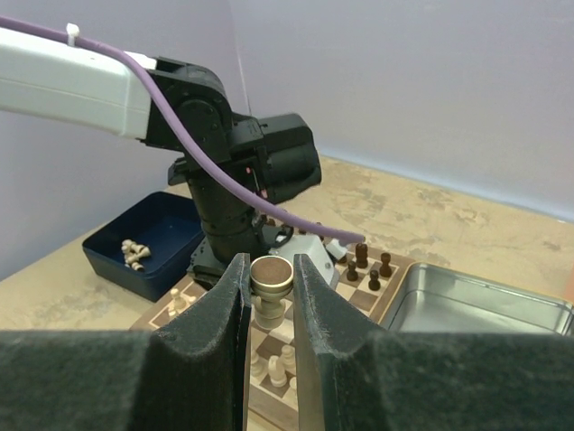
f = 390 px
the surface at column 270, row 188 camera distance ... 35.4 centimeters
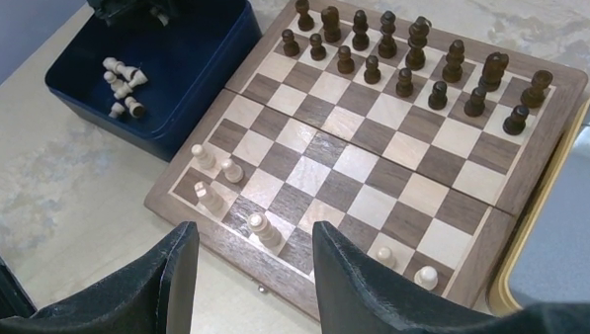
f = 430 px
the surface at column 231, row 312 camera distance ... 36.5 centimeters
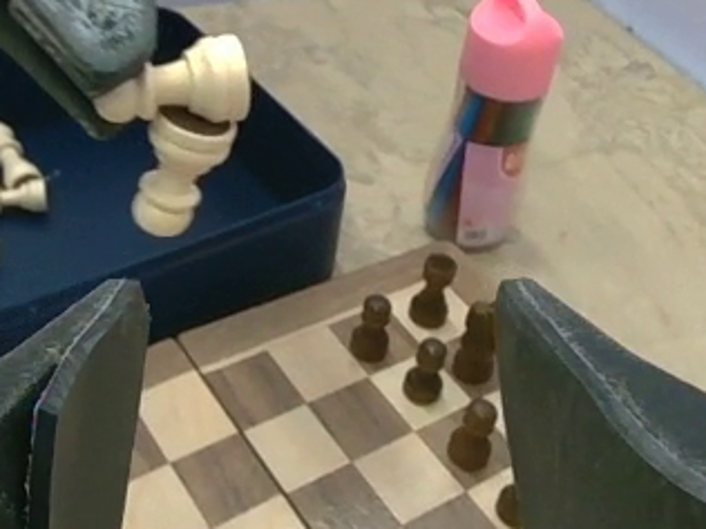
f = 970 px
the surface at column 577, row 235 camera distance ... 51.8 centimeters
